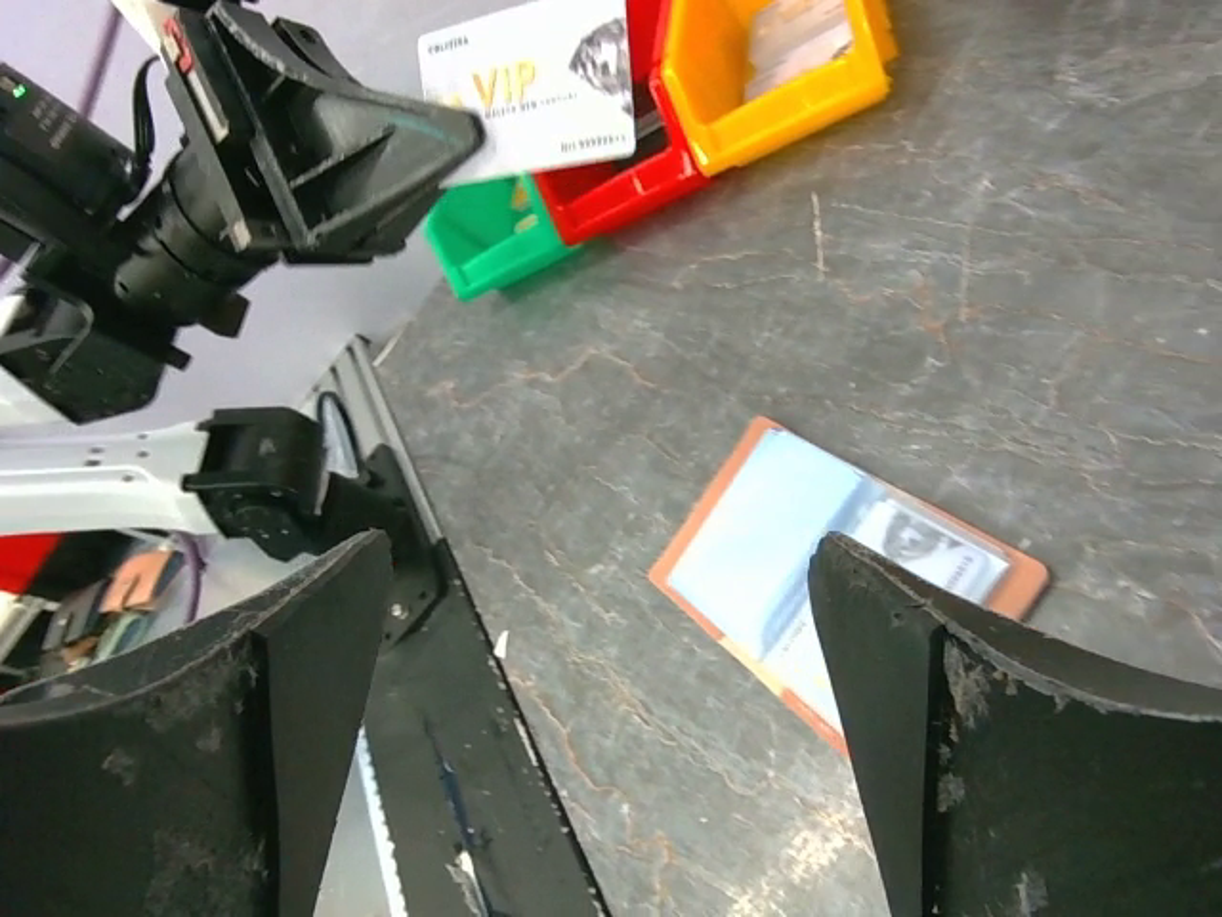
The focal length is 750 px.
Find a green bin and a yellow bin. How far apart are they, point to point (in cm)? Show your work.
Green bin: at (503, 247), depth ≈ 57.8 cm
Yellow bin: at (707, 67), depth ≈ 48.8 cm
Offset across the image ≈ 17.3 cm
Depth offset = 57.8 − 48.8 = 9.0 cm
Total distance = √(offset across the image² + depth offset²) = √(17.3² + 9.0²) = 19.5 cm
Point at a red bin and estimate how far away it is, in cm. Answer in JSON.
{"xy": [596, 199], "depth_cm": 52.1}
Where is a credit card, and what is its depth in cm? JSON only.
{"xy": [541, 67], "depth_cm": 25.7}
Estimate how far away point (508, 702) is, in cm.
43.1
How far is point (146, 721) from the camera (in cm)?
7.1
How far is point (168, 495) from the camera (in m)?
0.460
